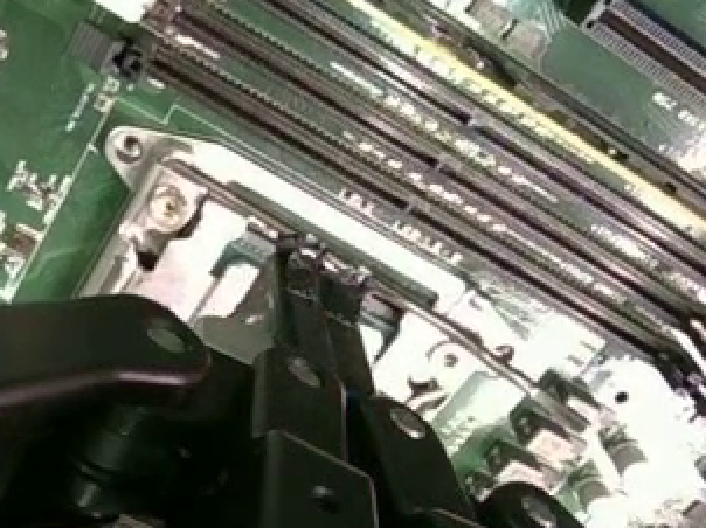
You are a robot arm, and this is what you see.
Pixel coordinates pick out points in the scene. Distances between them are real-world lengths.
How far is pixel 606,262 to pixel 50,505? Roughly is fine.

14 cm

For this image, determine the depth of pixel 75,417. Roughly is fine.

10 cm

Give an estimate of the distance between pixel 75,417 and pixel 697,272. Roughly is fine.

15 cm

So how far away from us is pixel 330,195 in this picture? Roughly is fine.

19 cm

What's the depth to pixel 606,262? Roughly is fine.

20 cm

